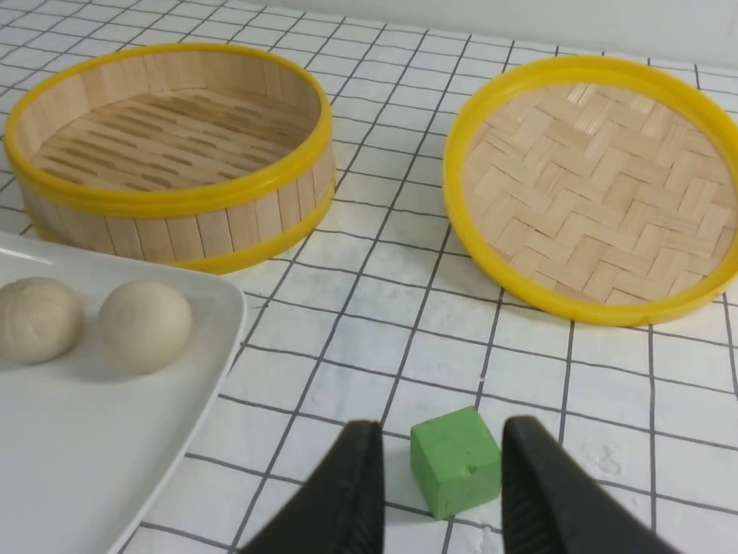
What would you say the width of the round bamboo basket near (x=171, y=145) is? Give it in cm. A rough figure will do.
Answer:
about 22 centimetres
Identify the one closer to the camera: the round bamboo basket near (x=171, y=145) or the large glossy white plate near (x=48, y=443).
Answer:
the large glossy white plate
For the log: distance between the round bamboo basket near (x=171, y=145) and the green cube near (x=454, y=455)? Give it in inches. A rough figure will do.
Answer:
about 13 inches
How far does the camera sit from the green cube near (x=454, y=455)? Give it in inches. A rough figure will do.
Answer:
about 13 inches
